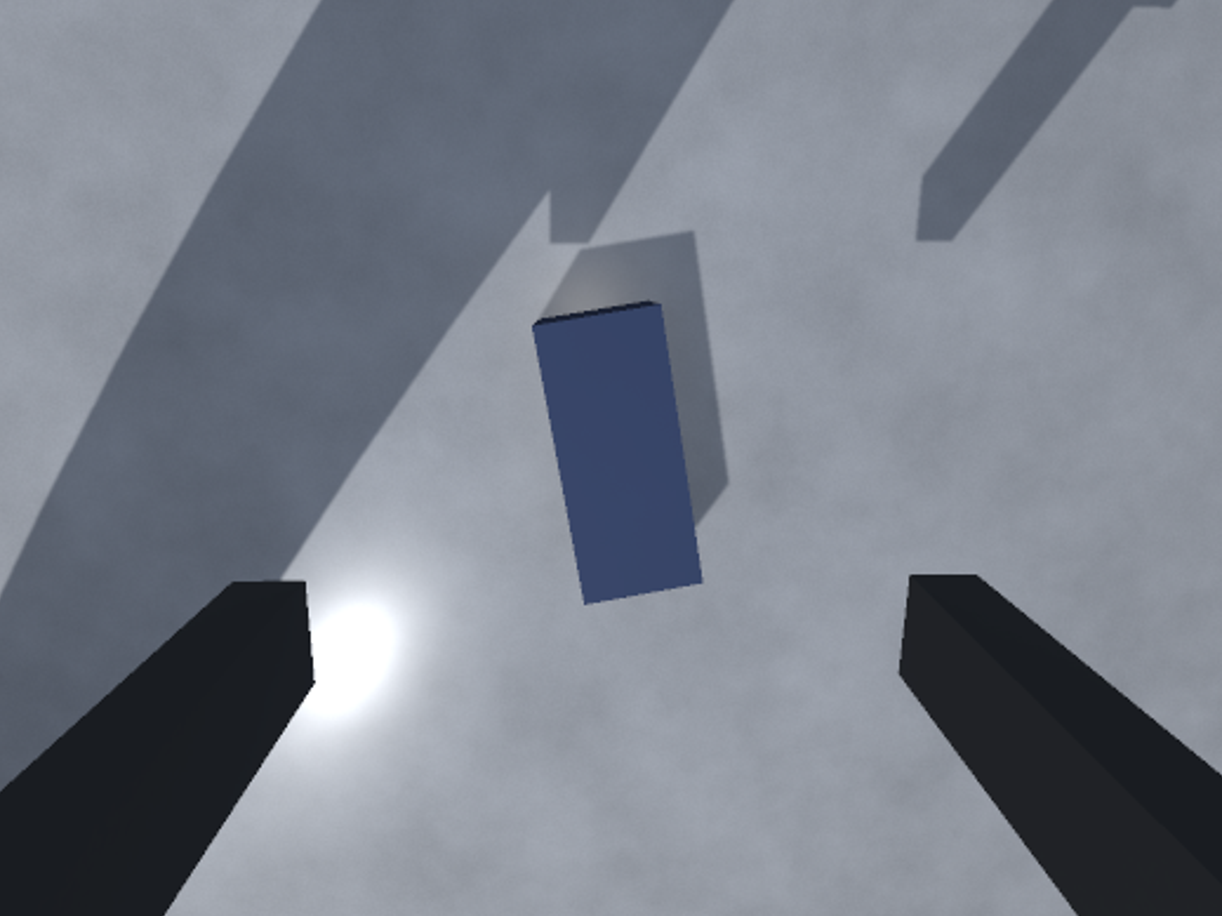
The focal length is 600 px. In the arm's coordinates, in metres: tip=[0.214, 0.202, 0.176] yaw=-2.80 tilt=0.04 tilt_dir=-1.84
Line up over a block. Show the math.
Block: pixel (618, 450)
Where the gripper would land: (597, 480)
Error right in the image ≈ 0.006 m
Error up in the image ≈ 0.008 m
Image right, in the arm's axes = (cos(yaw), sin(yaw)) = (cos(-2.80), sin(-2.80)) = (-0.942, -0.335)
Image up, in the arm's axes = (-sin(yaw), cos(yaw)) = (0.335, -0.942)
Move = error right × image right + error up × image up = 0.006 × (-0.942, -0.335) + 0.008 × (0.335, -0.942) = (-0.003, -0.010) m
Goal = tip + move = (0.214, 0.202) + (-0.003, -0.010) = (0.211, 0.192) m
Length of the move = √((-0.003)² + (-0.010)²) = 0.010 m
Lined up before the move (within 0.02 m)? 0.010 < 0.02, so yes
